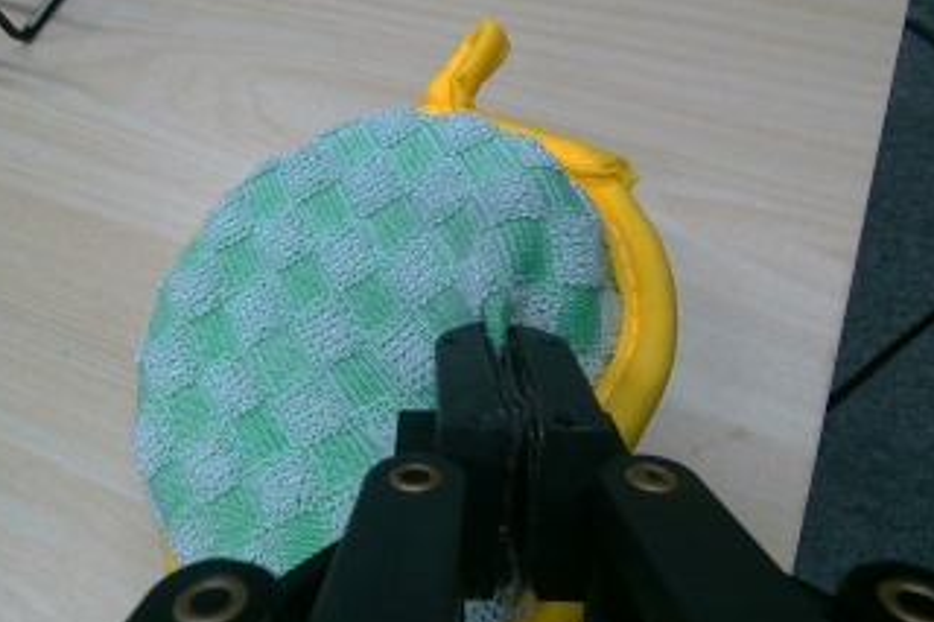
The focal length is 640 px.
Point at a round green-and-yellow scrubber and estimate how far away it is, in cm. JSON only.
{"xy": [442, 220], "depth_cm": 12.3}
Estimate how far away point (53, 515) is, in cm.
18.7
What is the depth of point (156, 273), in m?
0.21
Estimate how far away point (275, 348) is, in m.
0.13
